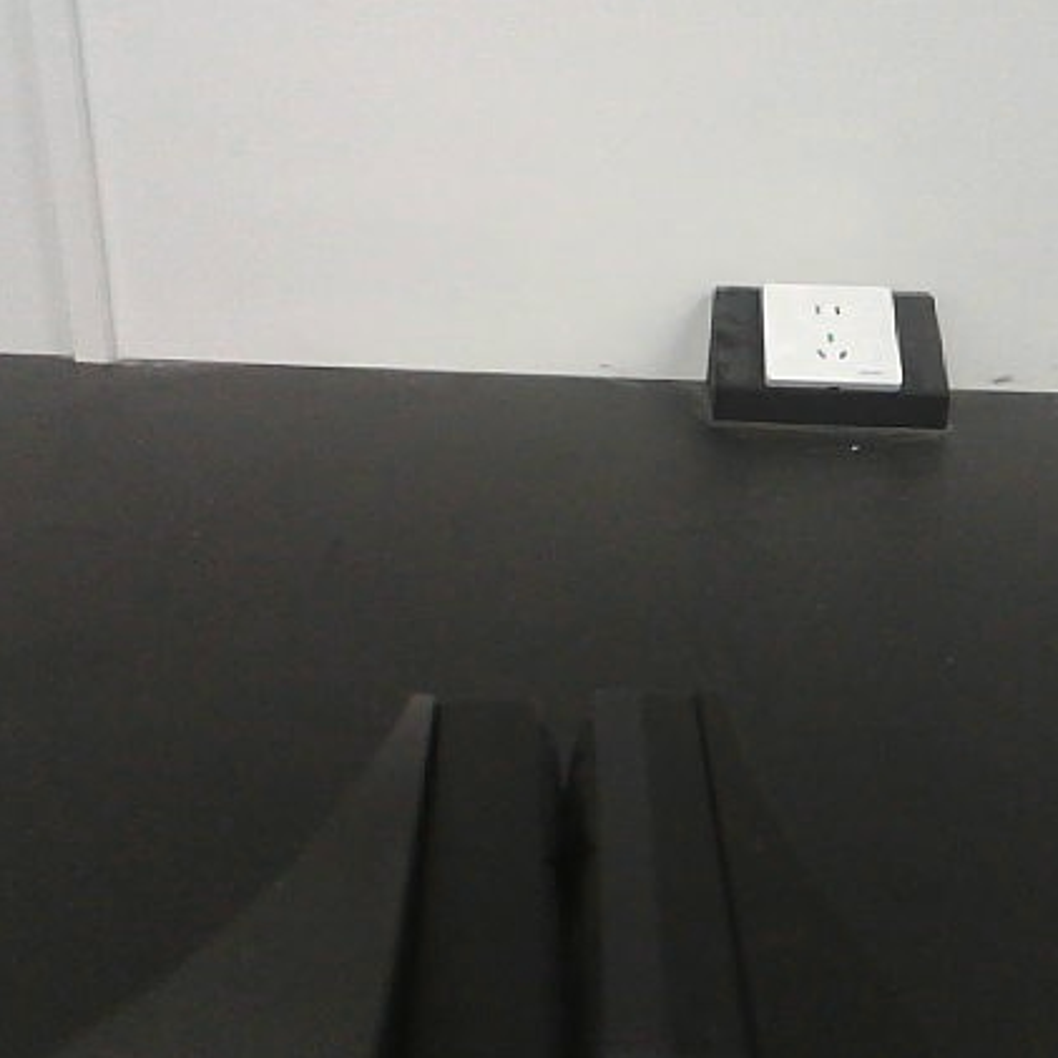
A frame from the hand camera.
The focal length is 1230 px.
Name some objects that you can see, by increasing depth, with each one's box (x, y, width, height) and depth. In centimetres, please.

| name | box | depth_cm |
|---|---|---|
| black outlet box | [706, 286, 244, 144] | 77.0 |
| white power outlet | [761, 284, 141, 106] | 78.6 |

